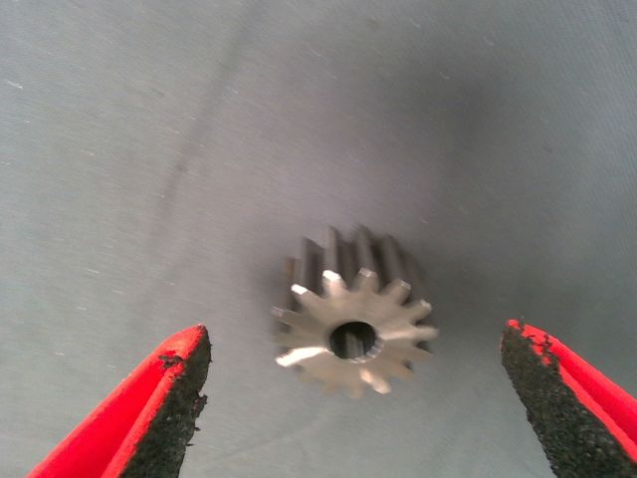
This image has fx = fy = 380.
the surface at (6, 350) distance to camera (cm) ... 16
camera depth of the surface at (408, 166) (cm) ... 12
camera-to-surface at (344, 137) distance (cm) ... 12
